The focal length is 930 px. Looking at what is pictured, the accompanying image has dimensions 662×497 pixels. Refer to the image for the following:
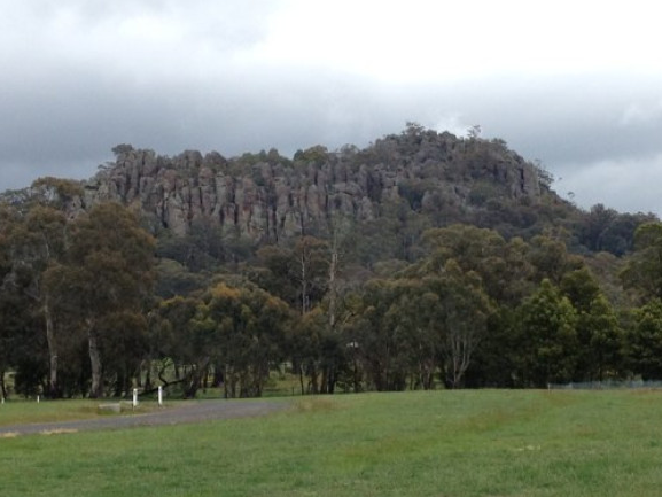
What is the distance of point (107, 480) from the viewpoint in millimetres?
16833

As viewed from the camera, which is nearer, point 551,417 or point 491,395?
point 551,417

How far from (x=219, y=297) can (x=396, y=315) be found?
1470 centimetres

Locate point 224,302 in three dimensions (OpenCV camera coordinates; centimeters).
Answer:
(-885, 448, 7713)

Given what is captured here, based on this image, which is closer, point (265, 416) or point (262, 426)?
point (262, 426)

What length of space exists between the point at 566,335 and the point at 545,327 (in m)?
1.85

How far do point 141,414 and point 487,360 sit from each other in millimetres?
43914

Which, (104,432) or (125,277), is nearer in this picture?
(104,432)

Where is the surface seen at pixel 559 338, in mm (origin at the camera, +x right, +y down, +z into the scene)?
(17929, 7035, 73645)

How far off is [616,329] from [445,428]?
1975 inches

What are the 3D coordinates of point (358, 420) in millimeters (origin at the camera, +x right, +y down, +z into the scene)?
(926, 5805, 31457)

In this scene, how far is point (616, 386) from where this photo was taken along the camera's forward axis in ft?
213

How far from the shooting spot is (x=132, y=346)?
77.1m

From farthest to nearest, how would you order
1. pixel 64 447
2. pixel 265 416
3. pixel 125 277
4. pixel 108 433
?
1. pixel 125 277
2. pixel 265 416
3. pixel 108 433
4. pixel 64 447

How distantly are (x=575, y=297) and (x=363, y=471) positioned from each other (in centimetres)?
6619

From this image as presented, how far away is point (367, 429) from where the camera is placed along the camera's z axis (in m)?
27.3

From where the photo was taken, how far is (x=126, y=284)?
7198 cm

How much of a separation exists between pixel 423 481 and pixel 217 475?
396cm

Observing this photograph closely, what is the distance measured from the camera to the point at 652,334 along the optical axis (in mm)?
71977

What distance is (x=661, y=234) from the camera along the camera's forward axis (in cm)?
7937

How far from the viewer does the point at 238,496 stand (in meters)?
14.6

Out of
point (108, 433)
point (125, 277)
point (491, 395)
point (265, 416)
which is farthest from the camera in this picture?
point (125, 277)

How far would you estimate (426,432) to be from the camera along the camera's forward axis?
26135 mm
